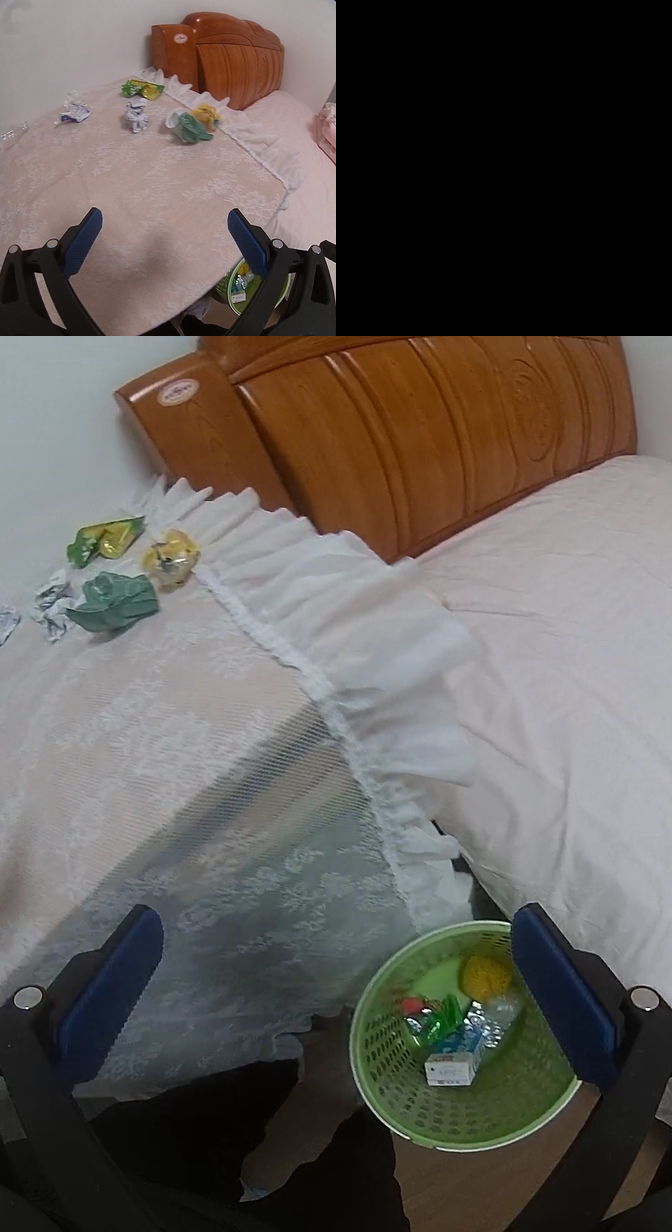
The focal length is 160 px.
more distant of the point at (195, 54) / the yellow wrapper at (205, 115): The point at (195, 54)
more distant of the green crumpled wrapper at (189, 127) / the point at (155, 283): The green crumpled wrapper at (189, 127)
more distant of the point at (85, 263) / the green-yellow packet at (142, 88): The green-yellow packet at (142, 88)
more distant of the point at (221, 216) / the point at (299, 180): The point at (299, 180)
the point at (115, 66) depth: 44.2cm
